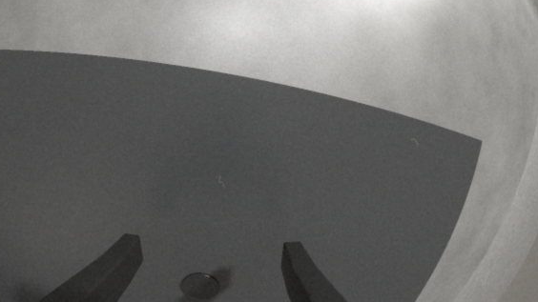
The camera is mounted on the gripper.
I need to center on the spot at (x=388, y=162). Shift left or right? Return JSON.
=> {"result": "right"}
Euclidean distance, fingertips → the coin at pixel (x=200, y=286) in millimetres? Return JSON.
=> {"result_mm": 48}
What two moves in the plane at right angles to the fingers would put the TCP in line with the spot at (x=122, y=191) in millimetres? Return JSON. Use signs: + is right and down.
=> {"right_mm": -48, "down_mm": -20}
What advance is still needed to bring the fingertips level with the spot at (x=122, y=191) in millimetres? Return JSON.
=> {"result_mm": 23}
